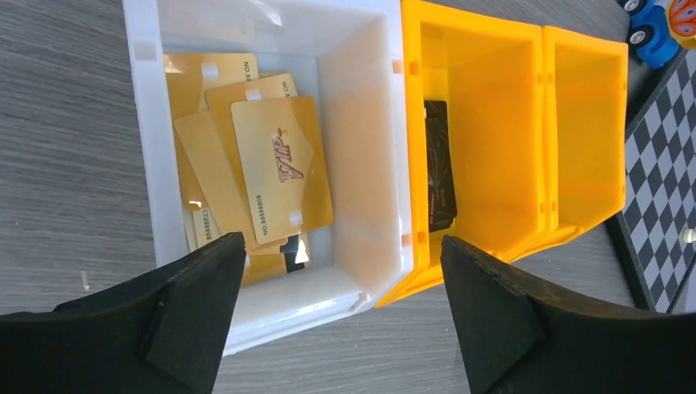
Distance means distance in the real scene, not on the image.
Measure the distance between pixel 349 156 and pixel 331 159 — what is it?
0.02m

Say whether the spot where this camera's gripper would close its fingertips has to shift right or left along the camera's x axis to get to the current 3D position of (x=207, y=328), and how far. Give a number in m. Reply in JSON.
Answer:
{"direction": "left", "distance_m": 0.041}

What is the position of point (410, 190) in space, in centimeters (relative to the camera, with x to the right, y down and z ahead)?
(3.2, -0.4, 18.3)

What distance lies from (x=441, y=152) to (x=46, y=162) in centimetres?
25.1

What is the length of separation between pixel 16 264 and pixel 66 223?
2.7 centimetres

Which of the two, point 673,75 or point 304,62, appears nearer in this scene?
point 304,62

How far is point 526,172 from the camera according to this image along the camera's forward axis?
9.68 inches

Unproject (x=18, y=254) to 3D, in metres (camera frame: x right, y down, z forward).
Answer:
(-0.158, 0.027, 0.168)

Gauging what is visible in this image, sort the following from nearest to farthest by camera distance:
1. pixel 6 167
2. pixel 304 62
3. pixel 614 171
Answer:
pixel 6 167, pixel 304 62, pixel 614 171

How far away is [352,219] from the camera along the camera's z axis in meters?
0.22

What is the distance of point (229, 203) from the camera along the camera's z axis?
0.21 meters

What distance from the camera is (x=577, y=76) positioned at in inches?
12.24

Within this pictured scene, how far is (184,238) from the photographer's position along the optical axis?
133 millimetres

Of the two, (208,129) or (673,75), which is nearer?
(208,129)

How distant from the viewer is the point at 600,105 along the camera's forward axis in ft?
1.00

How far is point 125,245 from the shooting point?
189 millimetres

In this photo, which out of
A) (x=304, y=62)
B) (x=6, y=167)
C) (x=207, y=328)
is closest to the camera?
(x=207, y=328)

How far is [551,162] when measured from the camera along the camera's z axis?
24.3 cm

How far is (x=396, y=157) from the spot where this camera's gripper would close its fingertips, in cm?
5.6

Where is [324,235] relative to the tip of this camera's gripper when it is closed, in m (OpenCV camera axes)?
(-0.013, 0.007, 0.097)

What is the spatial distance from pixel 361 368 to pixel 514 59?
252 millimetres

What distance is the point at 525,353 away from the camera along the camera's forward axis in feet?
0.26

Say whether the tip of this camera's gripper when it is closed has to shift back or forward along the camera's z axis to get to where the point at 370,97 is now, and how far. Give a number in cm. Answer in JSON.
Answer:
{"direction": "forward", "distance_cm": 3.9}

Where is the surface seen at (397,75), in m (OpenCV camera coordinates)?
(0.024, -0.060, 0.174)

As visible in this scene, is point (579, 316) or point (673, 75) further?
point (673, 75)

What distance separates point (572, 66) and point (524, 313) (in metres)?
0.31

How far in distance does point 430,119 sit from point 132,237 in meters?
0.22
